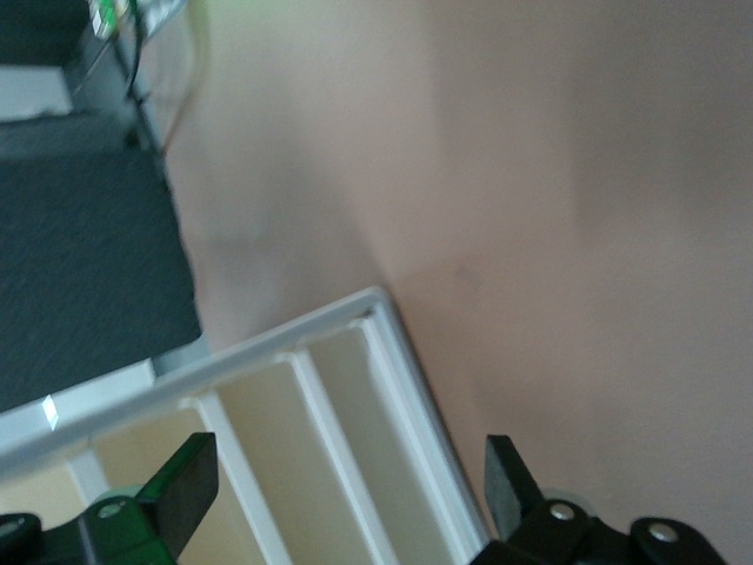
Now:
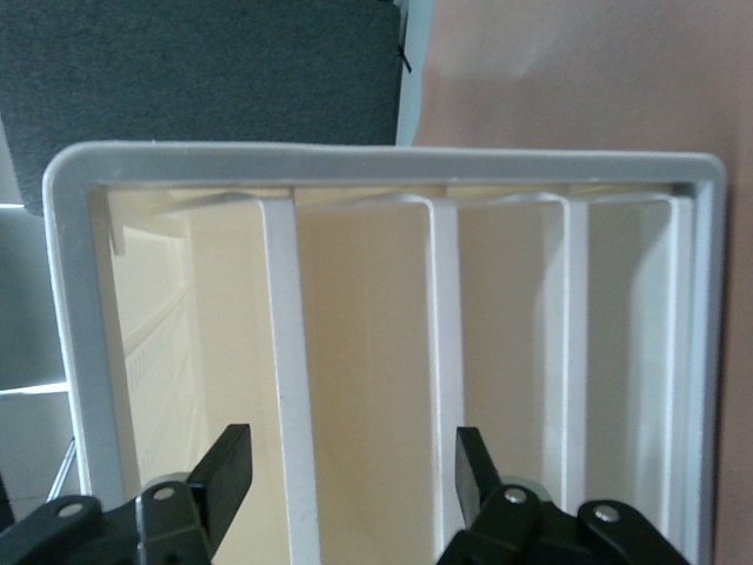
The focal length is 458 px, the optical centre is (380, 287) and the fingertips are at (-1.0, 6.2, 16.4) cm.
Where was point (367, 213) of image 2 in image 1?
[157, 420]
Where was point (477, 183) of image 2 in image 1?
[224, 374]
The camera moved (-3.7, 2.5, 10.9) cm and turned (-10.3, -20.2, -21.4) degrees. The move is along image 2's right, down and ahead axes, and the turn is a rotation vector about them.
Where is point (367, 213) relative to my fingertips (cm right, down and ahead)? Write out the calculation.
In image 1: (157, 420)
Lens distortion: small
Without the rotation = (157, 420) rotated by (10.3, 20.2, 21.4) degrees = (320, 275)
Disparity in y = 275 - 213 = 62 px
Pixels from centre = 275 - 287 = -12 px
Depth = (focal length * move down - pixels from centre * move ahead) / disparity = (458 * 2.5 - (-12) * 10.9) / 62 = (1145 - (-130.8)) / 62 = 1275.8 / 62 = 20.6 cm
Right of the camera = (x - centre x) * depth / focal length = (367 - 380) * 20.6 / 458 = -0.6 cm
Down from the camera = (y - centre y) * depth / focal length = (213 - 287) * 20.6 / 458 = -3.3 cm
Offset = (right, down, depth) - fingertips = (-0.6, -3.3, 20.6) - (-1.0, 6.2, 16.4) = (0.4, -9.5, 4.2) cm
Would closing now pinch that exact spot? no
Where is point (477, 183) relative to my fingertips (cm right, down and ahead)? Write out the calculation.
In image 1: (224, 374)
Lens distortion: small
Without the rotation = (224, 374) rotated by (10.3, 20.2, 21.4) degrees = (384, 260)
Disparity in x = 384 - 477 = -93 px
Pixels from centre = 384 - 380 = 4 px
Depth = (focal length * move right - pixels from centre * move ahead) / disparity = (458 * (-3.7) - 4 * 10.9) / (-93) = (-1694.6 - 43.6) / (-93) = -1738.2 / (-93) = 18.7 cm
Right of the camera = (x - centre x) * depth / focal length = (477 - 380) * 18.7 / 458 = 4.0 cm
Down from the camera = (y - centre y) * depth / focal length = (183 - 287) * 18.7 / 458 = -4.2 cm
Offset = (right, down, depth) - fingertips = (4.0, -4.2, 18.7) - (-1.0, 6.2, 16.4) = (5.0, -10.4, 2.3) cm
Would closing now pinch that exact spot? no
